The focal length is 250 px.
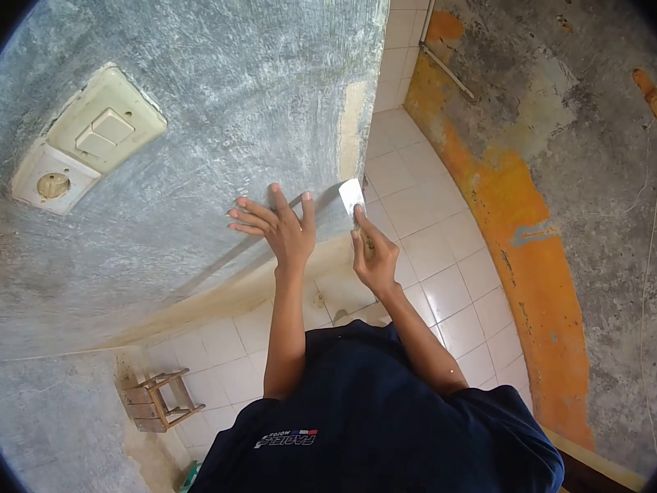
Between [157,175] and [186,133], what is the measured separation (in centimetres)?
6.3

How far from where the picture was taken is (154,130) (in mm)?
146

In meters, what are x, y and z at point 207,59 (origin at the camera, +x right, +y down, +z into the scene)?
(-0.081, -0.125, 0.120)

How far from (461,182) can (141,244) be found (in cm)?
194.9

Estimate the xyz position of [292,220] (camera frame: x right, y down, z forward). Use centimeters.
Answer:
(-5.9, -4.2, 41.0)

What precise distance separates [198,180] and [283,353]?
12.15 inches

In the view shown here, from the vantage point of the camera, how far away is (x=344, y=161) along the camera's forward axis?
343mm

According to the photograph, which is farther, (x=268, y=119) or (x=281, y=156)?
(x=281, y=156)

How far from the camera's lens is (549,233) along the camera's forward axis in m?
0.990

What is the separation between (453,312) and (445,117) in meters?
1.364

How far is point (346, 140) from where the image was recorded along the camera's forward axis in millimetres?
291

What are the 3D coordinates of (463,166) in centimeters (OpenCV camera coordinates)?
(95.9, -58.0, 156.5)

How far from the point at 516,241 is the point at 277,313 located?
5.174 ft

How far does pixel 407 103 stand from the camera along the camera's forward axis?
1788 mm

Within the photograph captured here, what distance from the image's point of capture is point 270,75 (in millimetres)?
159

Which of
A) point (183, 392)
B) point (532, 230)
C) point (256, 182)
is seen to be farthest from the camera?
point (183, 392)

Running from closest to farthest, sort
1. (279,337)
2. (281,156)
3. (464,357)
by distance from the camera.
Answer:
1. (281,156)
2. (279,337)
3. (464,357)

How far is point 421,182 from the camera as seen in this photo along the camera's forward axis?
172.3 centimetres

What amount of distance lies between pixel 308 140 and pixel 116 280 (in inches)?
18.01

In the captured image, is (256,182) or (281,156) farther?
(256,182)

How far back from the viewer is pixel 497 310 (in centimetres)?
157.7

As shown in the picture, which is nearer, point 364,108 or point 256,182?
point 364,108

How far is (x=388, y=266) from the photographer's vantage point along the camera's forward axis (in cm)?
43.3
